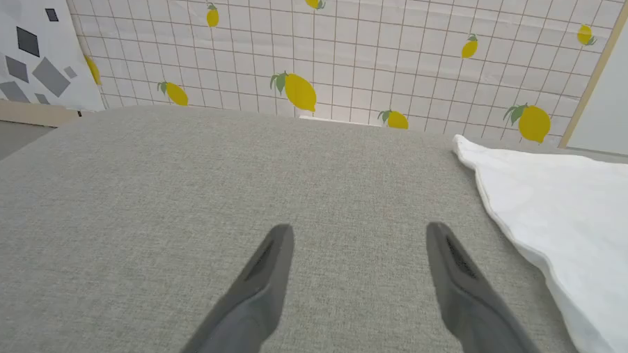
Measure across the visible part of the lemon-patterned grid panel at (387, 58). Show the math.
Real size ≈ 124.2 cm
Endpoints: (92, 58), (600, 58)
Size in the image = 600 − 92 = 508 px
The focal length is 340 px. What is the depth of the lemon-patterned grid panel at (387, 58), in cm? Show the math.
Depth = focal length × real size / size in the image = 340 × 124.2 / 508 = 83.1 cm
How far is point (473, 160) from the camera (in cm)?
30.5
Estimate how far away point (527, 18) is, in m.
0.71
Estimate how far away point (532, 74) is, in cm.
77.6
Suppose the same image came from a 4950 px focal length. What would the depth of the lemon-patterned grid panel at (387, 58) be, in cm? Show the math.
Depth = focal length × real size / size in the image = 4950 × 124.2 / 508 = 1210.2 cm
